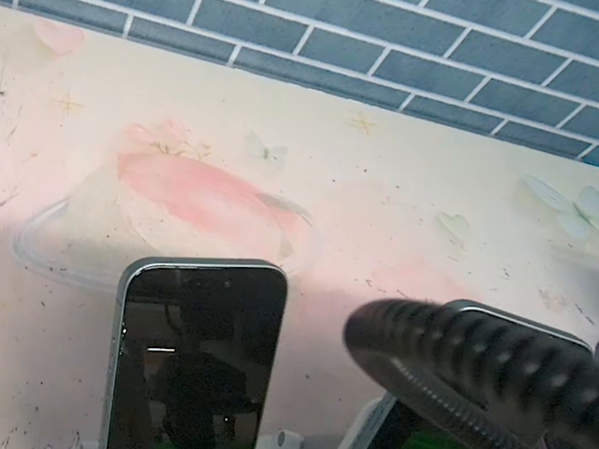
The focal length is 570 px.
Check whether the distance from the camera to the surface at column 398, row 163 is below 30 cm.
no
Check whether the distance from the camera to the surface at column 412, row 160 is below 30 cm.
no
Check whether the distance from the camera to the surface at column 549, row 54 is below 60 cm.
no
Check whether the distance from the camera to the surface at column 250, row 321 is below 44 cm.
yes
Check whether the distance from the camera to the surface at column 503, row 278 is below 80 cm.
yes
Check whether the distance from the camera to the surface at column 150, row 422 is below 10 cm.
no
